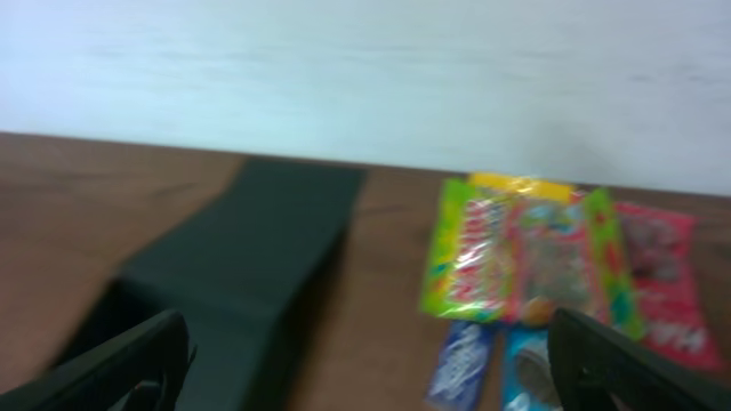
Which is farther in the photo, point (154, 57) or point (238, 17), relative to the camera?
point (154, 57)

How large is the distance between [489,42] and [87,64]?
1.945 feet

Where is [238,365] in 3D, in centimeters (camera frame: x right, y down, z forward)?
(-10.1, 13.2, 30.0)

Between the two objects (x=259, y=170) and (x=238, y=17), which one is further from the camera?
(x=259, y=170)

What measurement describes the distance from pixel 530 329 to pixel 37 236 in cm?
68.9

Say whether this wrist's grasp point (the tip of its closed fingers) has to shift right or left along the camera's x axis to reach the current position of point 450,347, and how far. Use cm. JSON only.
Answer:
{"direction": "right", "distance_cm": 8.2}

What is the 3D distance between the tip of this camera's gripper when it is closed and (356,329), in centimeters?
30.8

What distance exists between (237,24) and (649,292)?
1.764ft

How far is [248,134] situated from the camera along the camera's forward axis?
1.916 feet

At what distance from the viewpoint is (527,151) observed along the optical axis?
46.4 cm

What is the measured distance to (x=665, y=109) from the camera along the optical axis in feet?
1.247

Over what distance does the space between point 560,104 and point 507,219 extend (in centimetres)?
14.2

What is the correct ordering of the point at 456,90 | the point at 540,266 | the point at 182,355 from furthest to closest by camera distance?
the point at 456,90 > the point at 540,266 > the point at 182,355

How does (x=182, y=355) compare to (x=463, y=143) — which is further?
(x=463, y=143)

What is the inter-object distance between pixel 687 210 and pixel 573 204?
117 millimetres

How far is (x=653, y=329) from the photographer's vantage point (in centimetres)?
33.8

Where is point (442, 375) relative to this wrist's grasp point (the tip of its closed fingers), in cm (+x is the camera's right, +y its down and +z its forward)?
(7.2, 11.8, 23.5)

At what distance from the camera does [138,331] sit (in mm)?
78

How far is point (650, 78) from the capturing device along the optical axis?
0.364m

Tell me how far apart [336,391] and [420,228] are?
0.202 metres

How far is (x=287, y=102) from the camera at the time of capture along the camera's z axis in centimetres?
51.5

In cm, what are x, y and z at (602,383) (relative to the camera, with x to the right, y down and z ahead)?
(4.9, 3.7, 7.5)

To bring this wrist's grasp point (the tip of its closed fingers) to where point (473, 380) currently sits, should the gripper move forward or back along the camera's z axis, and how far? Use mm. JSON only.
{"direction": "forward", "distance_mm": 223}

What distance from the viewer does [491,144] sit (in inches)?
18.51

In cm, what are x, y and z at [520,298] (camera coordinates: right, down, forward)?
(14.6, 8.8, 34.1)

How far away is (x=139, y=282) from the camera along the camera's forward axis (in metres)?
0.379

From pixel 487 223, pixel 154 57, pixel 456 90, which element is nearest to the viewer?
pixel 487 223
